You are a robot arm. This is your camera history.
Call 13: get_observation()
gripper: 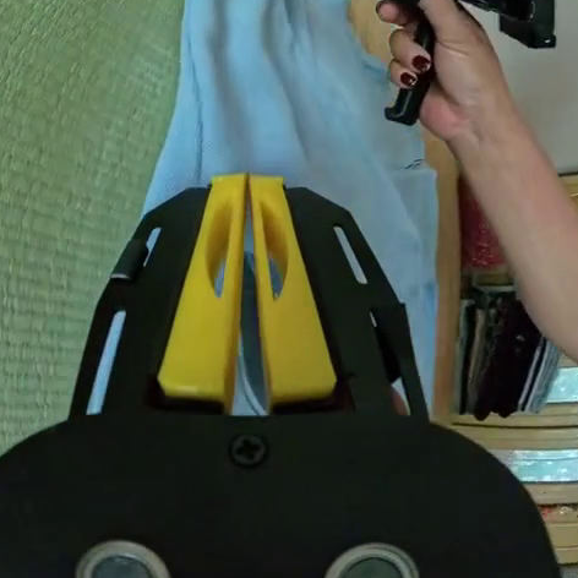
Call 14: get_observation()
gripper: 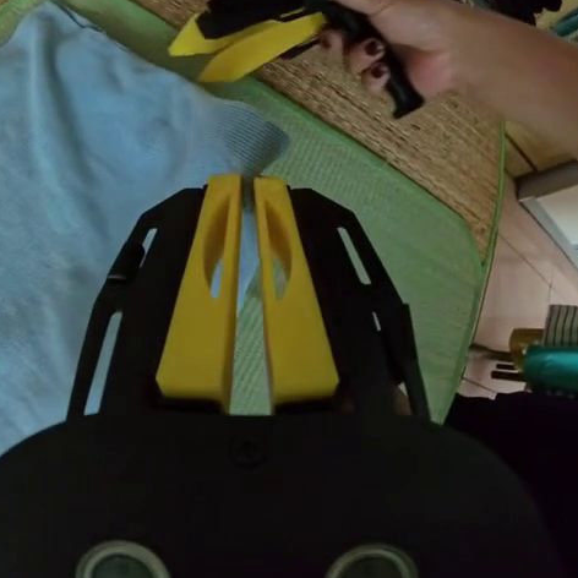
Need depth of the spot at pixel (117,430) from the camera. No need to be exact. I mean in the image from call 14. 55 millimetres.
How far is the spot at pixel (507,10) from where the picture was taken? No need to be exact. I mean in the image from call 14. 483 millimetres.
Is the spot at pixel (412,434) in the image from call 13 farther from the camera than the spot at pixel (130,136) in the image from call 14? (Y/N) N.
